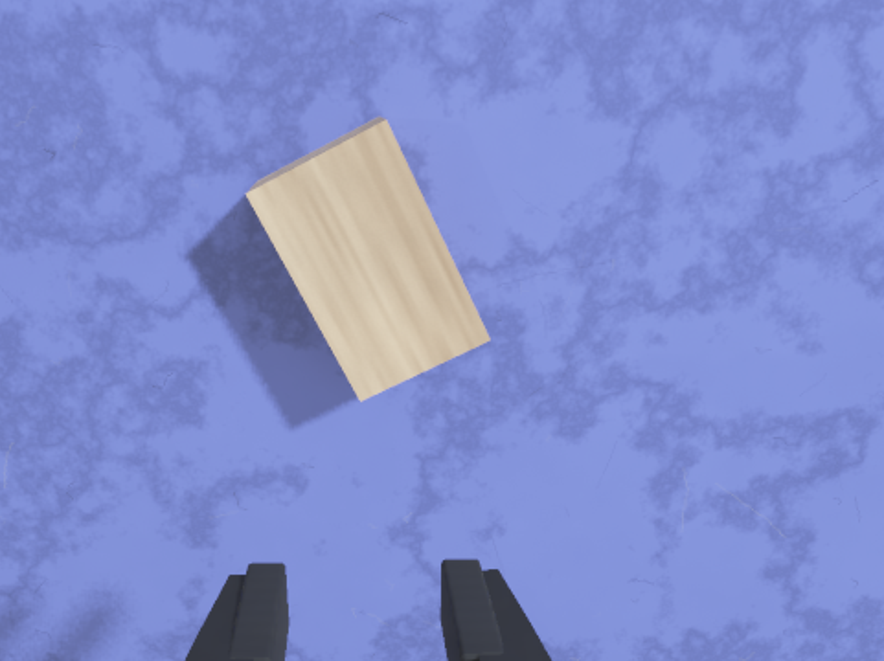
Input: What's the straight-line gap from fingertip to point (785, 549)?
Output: 26.5 centimetres
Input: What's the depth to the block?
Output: 22.0 centimetres
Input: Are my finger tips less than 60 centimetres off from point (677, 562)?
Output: yes
